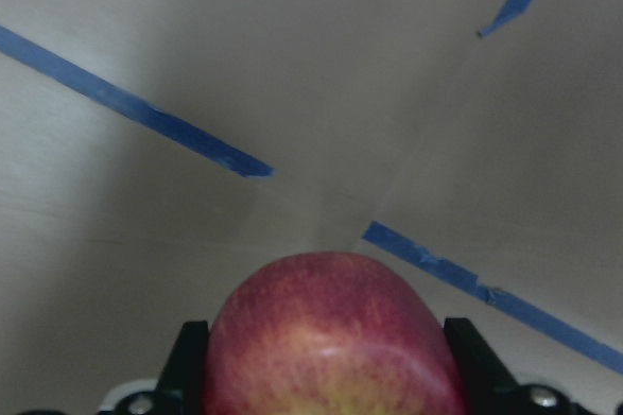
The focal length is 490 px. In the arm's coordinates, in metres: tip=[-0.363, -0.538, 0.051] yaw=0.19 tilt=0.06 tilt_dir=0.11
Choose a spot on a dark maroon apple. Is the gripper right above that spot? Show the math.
Dark maroon apple: pixel (324, 334)
Where the gripper would land: (324, 338)
Error right in the image ≈ -0.002 m
Error up in the image ≈ 0.010 m
Image right, in the arm's axes = (cos(yaw), sin(yaw)) = (cos(0.19), sin(0.19)) = (0.982, 0.189)
Image up, in the arm's axes = (-sin(yaw), cos(yaw)) = (-0.189, 0.982)
Move = error right × image right + error up × image up = -0.002 × (0.982, 0.189) + 0.010 × (-0.189, 0.982) = (-0.004, 0.009) m
New position = tip + move = (-0.363, -0.538) + (-0.004, 0.009) = (-0.367, -0.529) m
Length of the move = √((-0.004)² + 0.009²) = 0.010 m
Lined up (within 0.02 m)? 0.010 < 0.02, so yes
